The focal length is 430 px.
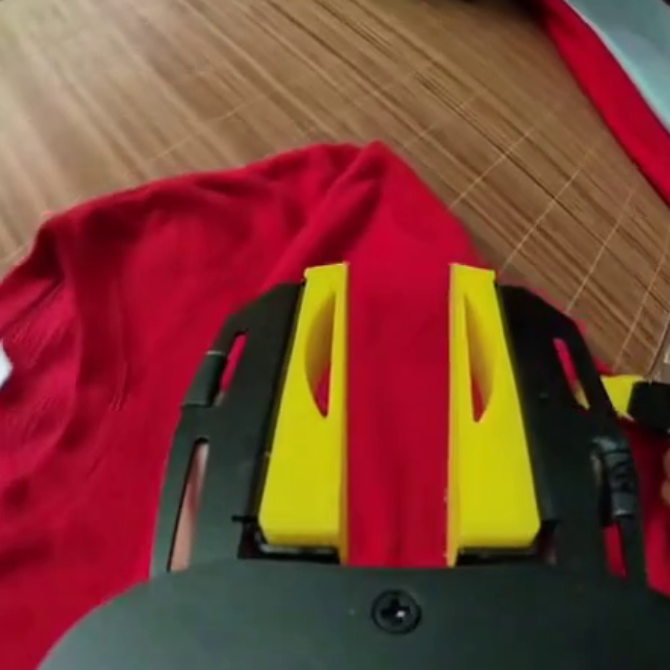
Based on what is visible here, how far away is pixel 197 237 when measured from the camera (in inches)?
10.40

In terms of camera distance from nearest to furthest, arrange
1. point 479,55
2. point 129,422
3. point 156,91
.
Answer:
point 129,422
point 156,91
point 479,55

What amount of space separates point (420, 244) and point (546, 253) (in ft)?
0.450

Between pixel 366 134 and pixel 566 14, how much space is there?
0.425 metres

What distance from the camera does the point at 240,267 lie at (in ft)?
0.872

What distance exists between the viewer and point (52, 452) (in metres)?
0.212

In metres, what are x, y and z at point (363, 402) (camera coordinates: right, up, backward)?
(0.016, -0.039, -0.245)

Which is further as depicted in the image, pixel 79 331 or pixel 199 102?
pixel 199 102

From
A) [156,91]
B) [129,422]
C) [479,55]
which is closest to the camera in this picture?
[129,422]

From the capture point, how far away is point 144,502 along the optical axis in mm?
218

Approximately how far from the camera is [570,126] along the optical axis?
40.6cm

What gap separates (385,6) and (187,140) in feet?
0.999

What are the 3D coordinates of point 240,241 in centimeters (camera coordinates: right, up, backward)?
(-6.2, 5.9, -27.1)

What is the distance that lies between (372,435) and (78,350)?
0.578 feet

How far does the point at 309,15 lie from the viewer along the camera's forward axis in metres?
0.368

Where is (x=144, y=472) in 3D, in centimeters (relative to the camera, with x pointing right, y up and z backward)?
(-10.6, -7.7, -22.3)

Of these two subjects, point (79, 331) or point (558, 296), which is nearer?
point (79, 331)

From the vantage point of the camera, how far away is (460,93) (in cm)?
37.7

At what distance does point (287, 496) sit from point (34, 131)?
1.155 feet

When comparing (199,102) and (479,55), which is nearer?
(199,102)

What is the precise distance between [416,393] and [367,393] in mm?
29

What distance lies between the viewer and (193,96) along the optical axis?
30.8cm

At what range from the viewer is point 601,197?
37.4cm
